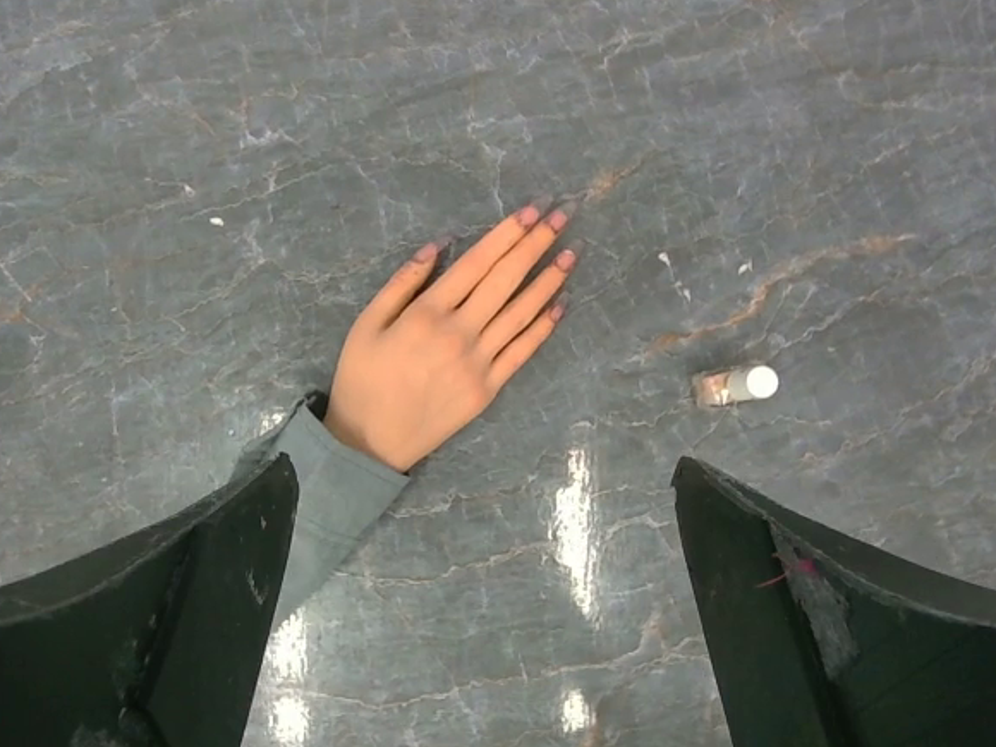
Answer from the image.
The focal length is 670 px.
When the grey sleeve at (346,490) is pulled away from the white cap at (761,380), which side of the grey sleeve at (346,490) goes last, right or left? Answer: right
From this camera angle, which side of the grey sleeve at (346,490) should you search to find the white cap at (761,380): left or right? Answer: right
